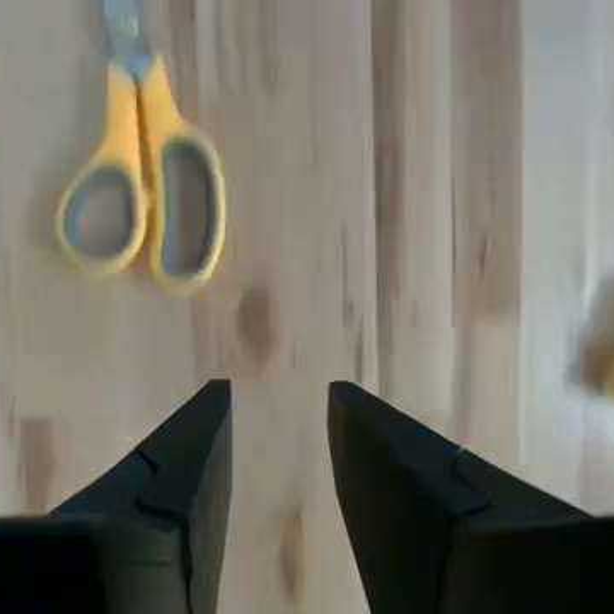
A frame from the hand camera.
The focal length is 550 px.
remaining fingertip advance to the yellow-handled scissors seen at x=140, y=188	16 centimetres
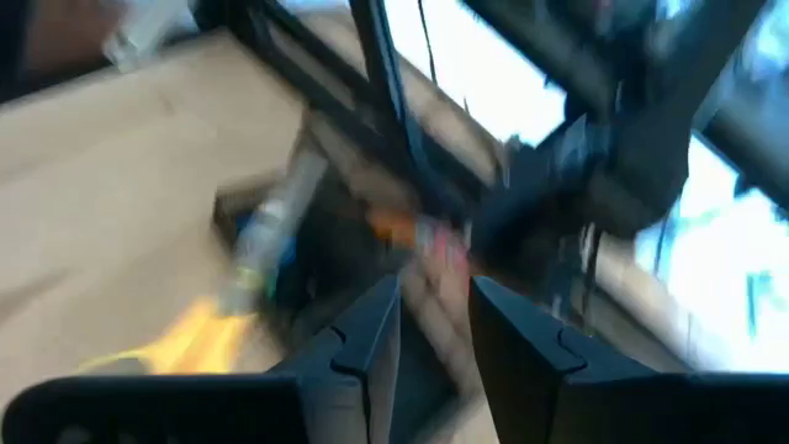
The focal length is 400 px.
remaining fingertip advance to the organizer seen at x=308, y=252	16 centimetres
